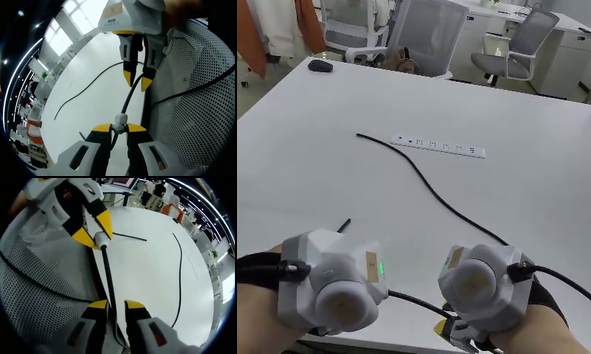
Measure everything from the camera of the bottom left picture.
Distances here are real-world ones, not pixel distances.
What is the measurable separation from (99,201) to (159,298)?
0.298 m

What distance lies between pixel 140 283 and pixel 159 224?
0.498 m

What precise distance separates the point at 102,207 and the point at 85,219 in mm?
342

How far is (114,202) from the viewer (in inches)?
59.99

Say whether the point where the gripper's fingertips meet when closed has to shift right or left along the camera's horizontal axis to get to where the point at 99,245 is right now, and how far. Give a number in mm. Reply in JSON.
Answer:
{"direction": "left", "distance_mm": 29}

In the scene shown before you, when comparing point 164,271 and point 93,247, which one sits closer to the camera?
point 93,247

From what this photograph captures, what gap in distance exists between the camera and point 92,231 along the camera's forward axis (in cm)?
29.9

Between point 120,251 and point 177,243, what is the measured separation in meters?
0.431

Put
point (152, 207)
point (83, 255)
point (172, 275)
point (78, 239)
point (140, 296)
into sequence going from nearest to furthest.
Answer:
point (78, 239) < point (140, 296) < point (83, 255) < point (172, 275) < point (152, 207)

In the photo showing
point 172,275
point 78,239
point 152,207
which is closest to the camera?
point 78,239

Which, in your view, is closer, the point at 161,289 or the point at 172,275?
the point at 161,289

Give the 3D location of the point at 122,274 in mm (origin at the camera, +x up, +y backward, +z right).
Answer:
(-25, -237, 15)

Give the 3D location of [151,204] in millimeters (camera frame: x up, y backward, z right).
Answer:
(3061, -2617, 1677)

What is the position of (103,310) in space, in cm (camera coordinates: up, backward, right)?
(-5.0, -7.7, -1.6)

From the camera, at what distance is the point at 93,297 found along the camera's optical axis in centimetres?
19.3

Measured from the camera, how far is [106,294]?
0.662ft

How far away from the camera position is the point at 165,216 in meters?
0.616

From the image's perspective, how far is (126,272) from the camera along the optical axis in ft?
0.797

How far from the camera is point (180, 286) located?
25.4cm

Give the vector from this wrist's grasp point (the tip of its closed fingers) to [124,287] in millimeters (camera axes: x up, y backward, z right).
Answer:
(2, -95, 16)

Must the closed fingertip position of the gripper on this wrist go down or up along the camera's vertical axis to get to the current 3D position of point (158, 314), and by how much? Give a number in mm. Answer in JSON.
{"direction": "down", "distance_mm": 96}

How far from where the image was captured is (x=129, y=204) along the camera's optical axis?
2.489 meters

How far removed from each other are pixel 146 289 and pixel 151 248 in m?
0.180

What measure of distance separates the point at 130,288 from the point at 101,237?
0.170 meters

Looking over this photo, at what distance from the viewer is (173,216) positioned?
1417mm

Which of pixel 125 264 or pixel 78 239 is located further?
pixel 125 264

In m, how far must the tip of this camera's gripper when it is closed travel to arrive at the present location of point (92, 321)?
0.078
